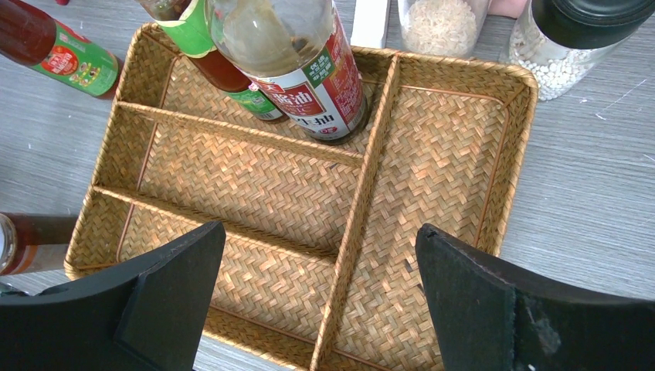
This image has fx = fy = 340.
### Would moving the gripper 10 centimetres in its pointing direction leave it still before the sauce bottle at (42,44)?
yes

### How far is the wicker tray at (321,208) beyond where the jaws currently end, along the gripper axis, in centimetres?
10.7 centimetres along the approach axis.

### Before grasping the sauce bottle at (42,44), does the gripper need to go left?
yes

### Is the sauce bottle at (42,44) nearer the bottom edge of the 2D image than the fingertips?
No.

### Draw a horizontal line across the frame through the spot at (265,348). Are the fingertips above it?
Yes.

